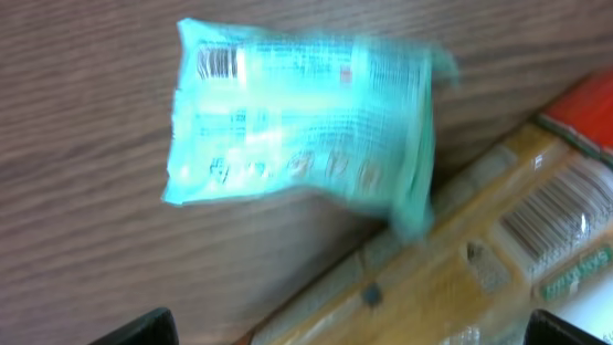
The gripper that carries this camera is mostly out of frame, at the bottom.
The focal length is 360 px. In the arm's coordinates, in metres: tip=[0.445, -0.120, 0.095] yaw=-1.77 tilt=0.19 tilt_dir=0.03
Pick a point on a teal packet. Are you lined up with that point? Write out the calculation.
Teal packet: at (304, 112)
Spot straight below the gripper: (358, 217)
Gap right in the image ~ -0.023 m
Gap up in the image ~ 0.055 m
Image right, in the arm's axes = (cos(yaw), sin(yaw)) = (cos(-1.77), sin(-1.77)) = (-0.198, -0.980)
Image up, in the arm's axes = (-sin(yaw), cos(yaw)) = (0.980, -0.198)
Move = gap right * image right + gap up * image up = -0.023 * (-0.198, -0.980) + 0.055 * (0.980, -0.198) = (0.058, 0.012) m
Goal = tip + move = (0.445, -0.120) + (0.058, 0.012) = (0.503, -0.108) m
Length of the move = sqrt(0.058**2 + 0.012**2) = 0.059 m
Lined up (within 0.02 m)? 0.059 >= 0.02, so no
